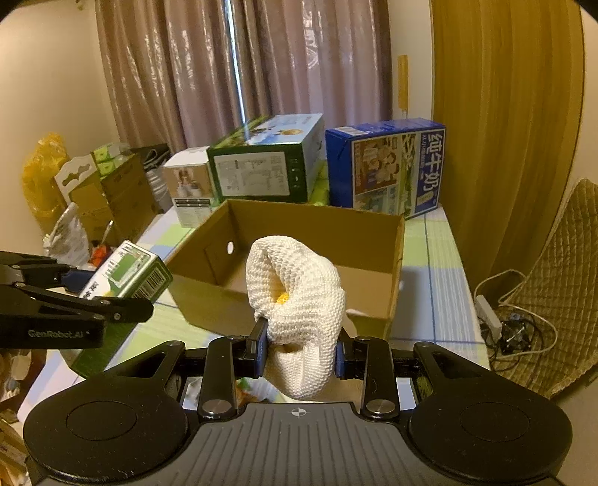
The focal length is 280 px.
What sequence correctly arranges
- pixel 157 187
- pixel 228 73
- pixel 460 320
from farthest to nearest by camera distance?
pixel 157 187 > pixel 228 73 > pixel 460 320

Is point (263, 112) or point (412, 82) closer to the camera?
point (412, 82)

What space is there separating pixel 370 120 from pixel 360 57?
36.2cm

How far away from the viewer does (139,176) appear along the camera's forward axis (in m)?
1.327

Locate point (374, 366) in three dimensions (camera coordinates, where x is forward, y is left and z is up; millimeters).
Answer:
(76, -23, -32)

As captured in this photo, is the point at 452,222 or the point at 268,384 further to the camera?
the point at 452,222

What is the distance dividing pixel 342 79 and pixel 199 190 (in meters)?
1.106

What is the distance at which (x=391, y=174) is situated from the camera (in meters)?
0.545

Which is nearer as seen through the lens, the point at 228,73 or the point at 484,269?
the point at 484,269

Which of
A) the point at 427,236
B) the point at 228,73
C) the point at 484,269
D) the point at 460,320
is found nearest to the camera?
the point at 460,320

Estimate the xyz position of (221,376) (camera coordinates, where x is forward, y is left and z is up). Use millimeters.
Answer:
(70, 21, -32)

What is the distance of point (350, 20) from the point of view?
3.343 feet

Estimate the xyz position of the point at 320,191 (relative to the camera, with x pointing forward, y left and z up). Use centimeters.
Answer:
(59.6, -4.8, 14.5)

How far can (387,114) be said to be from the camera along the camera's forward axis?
51.01 inches

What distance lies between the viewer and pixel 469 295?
0.446m

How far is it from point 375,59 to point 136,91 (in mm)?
1529

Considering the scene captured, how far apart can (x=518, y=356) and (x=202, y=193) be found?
3.304 ft

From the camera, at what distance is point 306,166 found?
1.689 feet

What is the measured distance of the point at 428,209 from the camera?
0.661 metres

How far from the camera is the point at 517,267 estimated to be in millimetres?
780

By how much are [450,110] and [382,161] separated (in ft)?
0.884

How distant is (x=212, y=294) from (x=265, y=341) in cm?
26.6

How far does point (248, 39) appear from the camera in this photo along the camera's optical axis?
1.124 m
